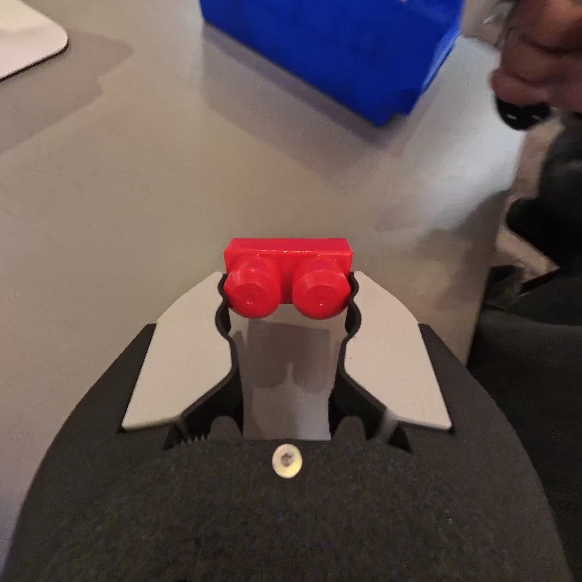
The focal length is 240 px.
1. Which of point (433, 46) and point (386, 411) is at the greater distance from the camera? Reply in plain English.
That would be point (433, 46).
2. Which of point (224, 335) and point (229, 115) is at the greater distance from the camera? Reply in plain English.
That would be point (229, 115).
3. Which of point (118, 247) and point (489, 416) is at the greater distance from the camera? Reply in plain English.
That would be point (118, 247).
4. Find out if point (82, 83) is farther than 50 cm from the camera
No
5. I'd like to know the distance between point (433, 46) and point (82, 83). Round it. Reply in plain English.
roughly 33 cm
